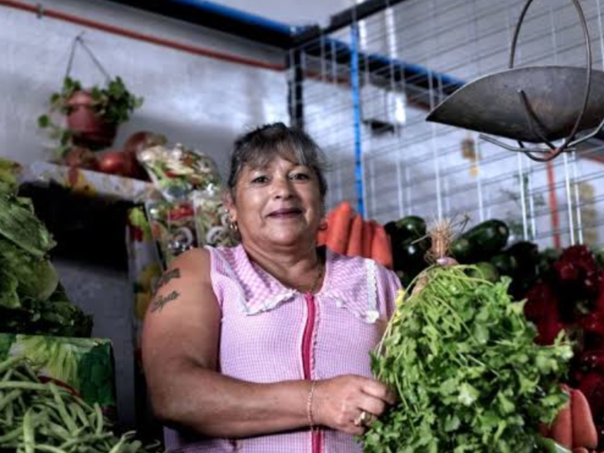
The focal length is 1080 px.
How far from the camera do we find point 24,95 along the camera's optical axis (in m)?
3.94

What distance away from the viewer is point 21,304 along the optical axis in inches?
96.8

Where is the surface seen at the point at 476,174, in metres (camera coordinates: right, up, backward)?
(0.77, 0.23, -4.80)

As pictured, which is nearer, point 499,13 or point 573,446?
point 573,446

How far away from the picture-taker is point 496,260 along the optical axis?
3907mm

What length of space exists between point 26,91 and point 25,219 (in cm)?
153

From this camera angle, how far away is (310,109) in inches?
195

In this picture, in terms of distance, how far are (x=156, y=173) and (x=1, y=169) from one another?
916mm

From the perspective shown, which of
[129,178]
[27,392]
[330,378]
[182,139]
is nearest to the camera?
[27,392]

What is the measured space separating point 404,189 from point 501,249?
1014 millimetres

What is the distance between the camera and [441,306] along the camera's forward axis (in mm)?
1990

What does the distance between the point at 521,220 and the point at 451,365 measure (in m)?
2.67

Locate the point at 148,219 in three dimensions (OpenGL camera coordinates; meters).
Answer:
(-0.51, 0.02, -3.57)

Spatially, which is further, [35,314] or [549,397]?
[35,314]

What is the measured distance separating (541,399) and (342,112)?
315 centimetres

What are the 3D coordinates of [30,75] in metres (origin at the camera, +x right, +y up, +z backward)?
(-0.99, 0.55, -3.96)

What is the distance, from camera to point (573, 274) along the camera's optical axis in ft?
12.8

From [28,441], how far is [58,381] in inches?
17.5

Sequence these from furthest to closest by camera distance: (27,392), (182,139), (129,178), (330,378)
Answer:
(182,139) > (129,178) > (330,378) > (27,392)

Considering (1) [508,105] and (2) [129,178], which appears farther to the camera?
(2) [129,178]

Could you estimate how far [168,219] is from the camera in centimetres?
356

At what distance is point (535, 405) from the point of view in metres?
1.89

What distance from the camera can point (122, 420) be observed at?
12.0ft
